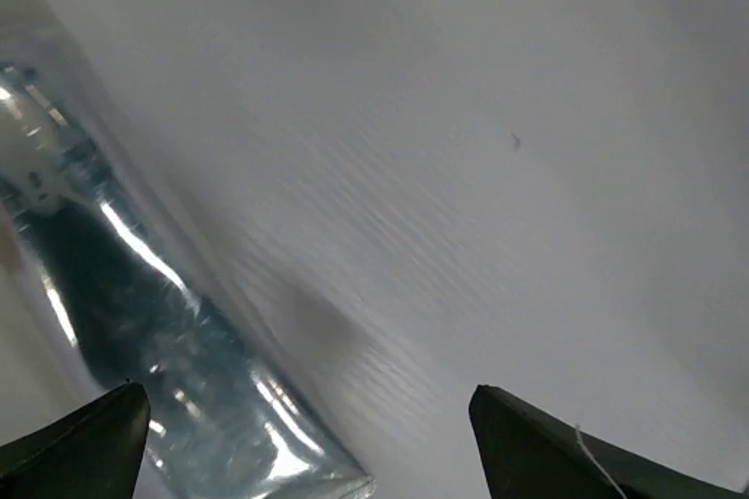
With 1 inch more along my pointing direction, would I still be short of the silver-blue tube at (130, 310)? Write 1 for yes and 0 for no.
1
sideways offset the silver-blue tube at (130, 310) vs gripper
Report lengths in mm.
57 millimetres left.
